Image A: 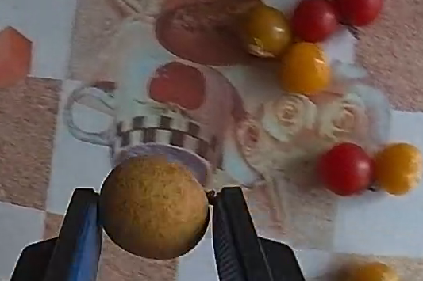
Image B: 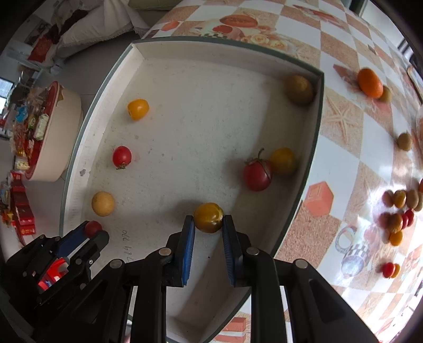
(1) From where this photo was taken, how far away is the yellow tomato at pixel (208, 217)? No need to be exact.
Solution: 111 millimetres.
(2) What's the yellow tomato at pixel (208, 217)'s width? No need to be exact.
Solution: 21 millimetres.
